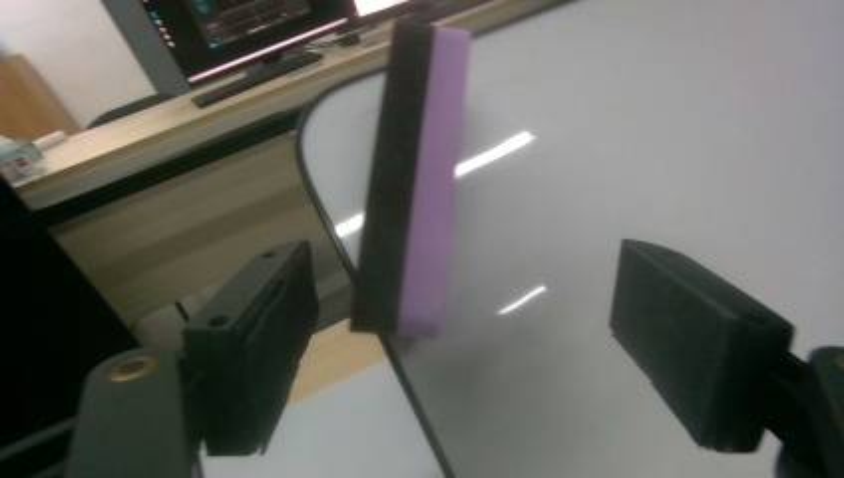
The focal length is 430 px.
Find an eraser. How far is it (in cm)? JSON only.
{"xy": [411, 180], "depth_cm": 14.2}
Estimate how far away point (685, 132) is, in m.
0.214
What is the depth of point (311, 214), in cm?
144.9
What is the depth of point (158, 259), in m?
1.322
